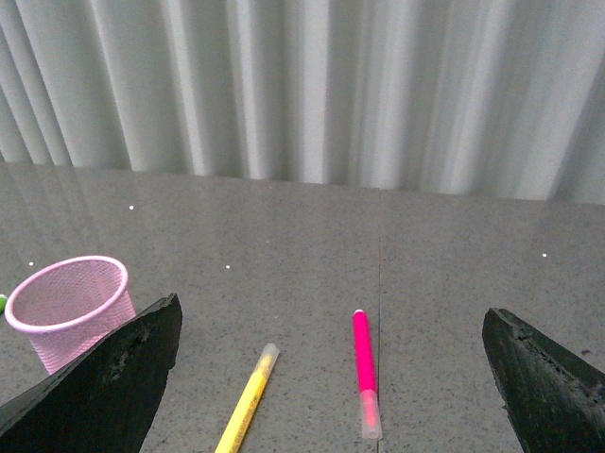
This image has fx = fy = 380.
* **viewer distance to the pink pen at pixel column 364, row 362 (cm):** 35
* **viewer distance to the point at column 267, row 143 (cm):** 69
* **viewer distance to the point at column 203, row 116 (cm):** 68
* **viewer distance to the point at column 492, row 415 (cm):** 31
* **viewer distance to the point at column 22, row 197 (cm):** 65
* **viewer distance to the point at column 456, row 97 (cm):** 60
